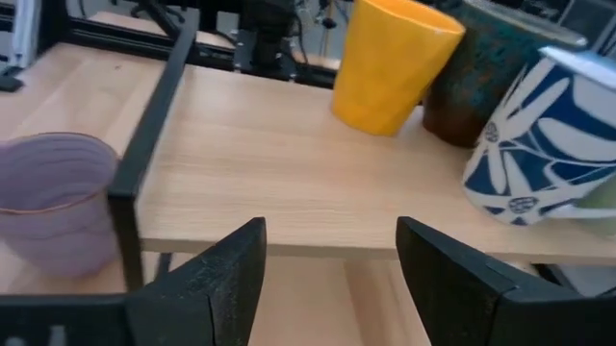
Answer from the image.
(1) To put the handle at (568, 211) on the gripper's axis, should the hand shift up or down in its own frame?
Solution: down
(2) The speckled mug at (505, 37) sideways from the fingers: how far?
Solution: 13.7 centimeters right
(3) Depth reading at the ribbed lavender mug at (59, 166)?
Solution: 25.2 centimeters
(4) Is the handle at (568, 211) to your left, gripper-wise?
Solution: no
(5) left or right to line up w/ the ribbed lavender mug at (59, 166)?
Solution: left
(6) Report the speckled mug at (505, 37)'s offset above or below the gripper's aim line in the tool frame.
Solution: 7.0 centimeters up
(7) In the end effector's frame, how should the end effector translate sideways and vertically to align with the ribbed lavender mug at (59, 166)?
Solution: 21.3 centimeters left / 2.8 centimeters down
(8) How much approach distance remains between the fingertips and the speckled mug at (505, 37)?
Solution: 15.3 centimeters
